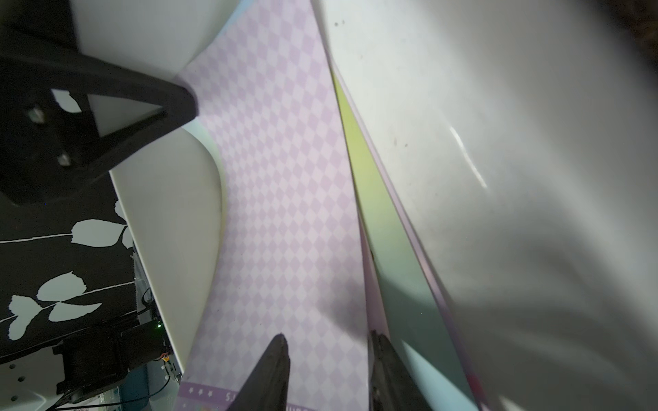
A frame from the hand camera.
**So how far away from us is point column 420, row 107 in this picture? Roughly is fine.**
7 cm

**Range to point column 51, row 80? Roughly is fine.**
8 cm

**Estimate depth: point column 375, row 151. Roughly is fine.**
9 cm

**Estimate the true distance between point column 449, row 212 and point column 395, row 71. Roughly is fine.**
5 cm

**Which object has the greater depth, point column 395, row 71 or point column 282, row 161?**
point column 282, row 161

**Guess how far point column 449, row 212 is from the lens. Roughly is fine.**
8 cm

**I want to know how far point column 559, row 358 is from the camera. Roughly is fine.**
7 cm

